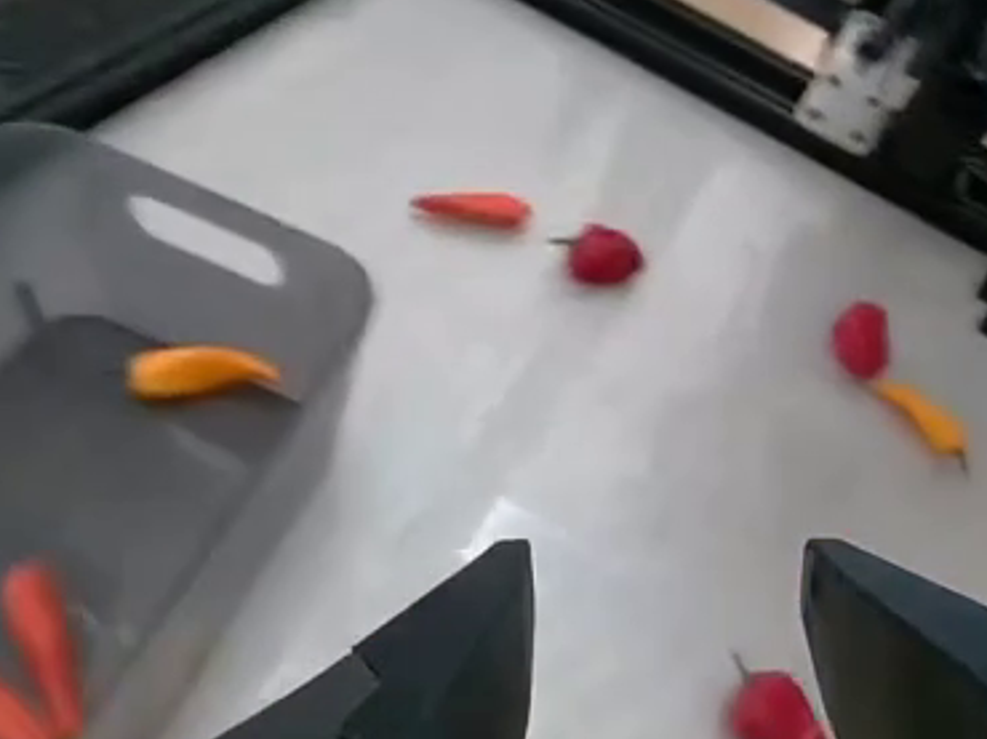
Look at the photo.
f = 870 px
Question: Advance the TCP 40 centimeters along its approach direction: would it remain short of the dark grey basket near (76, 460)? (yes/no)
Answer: no

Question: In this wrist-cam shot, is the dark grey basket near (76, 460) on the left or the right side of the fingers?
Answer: left

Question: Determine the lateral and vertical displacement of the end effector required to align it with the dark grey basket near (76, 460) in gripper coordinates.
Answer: 19.2 centimeters to the left, then 5.5 centimeters down

